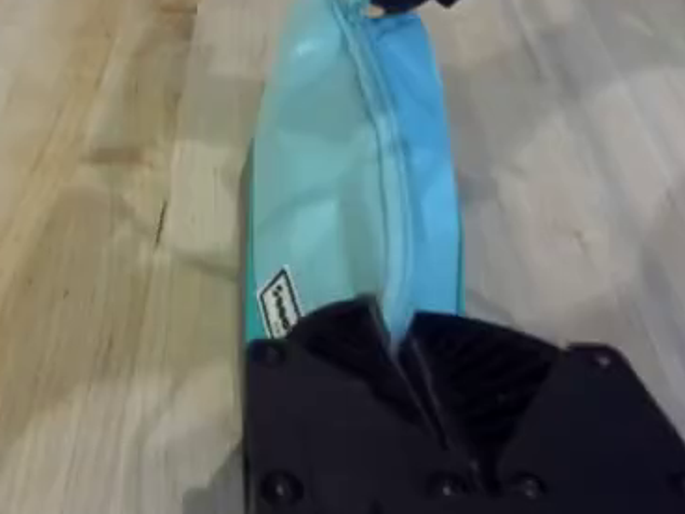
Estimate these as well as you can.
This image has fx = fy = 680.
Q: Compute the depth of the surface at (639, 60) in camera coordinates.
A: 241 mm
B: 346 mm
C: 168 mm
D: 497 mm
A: D
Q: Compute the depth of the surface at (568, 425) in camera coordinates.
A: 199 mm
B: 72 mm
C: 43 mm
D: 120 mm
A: D
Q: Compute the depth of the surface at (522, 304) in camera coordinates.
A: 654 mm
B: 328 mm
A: B
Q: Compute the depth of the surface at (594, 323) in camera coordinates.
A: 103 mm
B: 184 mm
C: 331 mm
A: C
